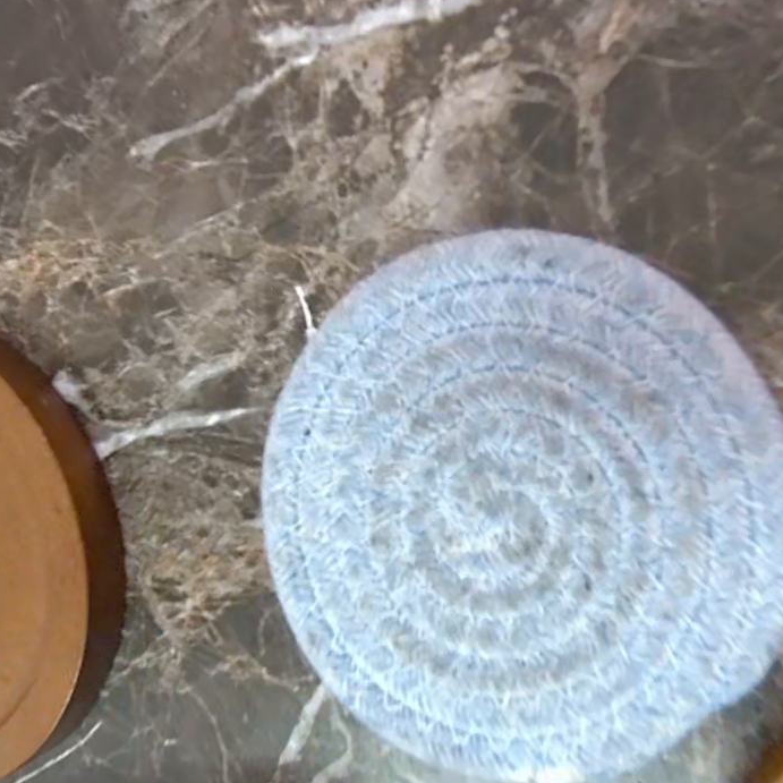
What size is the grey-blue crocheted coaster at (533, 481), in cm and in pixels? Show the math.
Actual size ≈ 10.4 cm
Opposite edges: (367, 280), (686, 733)
Size in the image = √((686 − 367)² + (733 − 280)²) = 554 px
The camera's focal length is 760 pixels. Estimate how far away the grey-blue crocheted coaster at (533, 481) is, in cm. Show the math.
Distance from the camera = focal length × actual size ÷ size in the image = 760 × 10.4 ÷ 554 = 14.3 cm
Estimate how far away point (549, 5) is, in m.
0.145
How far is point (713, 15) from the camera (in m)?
0.138
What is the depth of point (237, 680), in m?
0.177
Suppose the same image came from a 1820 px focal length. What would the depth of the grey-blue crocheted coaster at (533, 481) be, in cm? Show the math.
Distance from the camera = focal length × actual size ÷ size in the image = 1820 × 10.4 ÷ 554 = 34.2 cm
